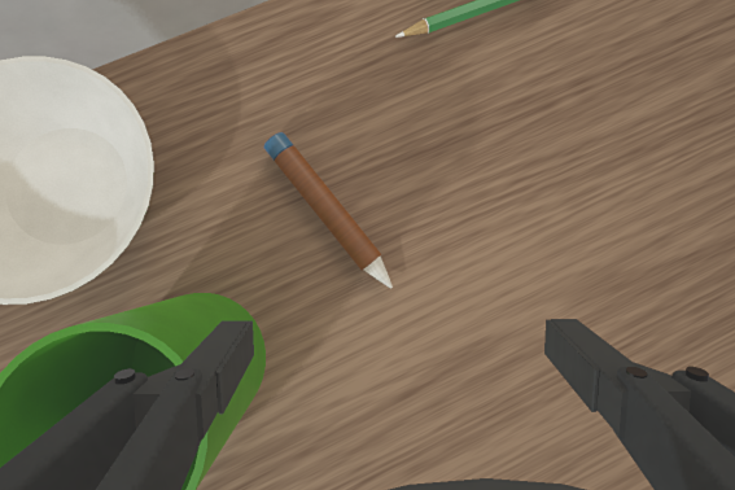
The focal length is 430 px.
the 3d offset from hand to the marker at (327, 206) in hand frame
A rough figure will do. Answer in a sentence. The marker at (327, 206) is 4 cm to the left, 2 cm up and 12 cm forward.
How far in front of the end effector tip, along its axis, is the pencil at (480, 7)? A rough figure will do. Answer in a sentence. That'd be 17 cm.
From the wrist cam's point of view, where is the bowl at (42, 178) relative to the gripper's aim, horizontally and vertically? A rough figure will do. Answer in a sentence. Go 22 cm to the left and 4 cm up.
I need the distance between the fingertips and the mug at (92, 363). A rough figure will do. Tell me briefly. Around 17 cm to the mug at (92, 363).
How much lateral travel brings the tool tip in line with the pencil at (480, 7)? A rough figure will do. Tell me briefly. 7 cm to the right, more or less.
